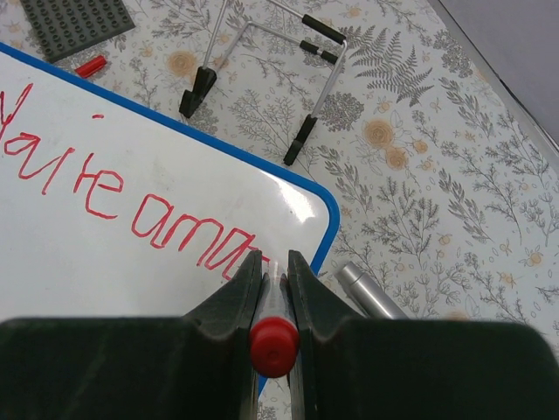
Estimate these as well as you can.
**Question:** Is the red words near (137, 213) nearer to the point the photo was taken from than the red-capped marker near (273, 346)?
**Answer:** No.

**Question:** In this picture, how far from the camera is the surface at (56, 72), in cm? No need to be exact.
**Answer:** 22 cm.

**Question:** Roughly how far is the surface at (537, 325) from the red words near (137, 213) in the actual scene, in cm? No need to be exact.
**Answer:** 47 cm.

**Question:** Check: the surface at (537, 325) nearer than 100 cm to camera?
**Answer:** Yes.

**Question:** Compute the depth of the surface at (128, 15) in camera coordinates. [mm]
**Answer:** 480 mm.

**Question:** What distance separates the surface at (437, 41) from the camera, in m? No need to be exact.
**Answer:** 0.49 m.

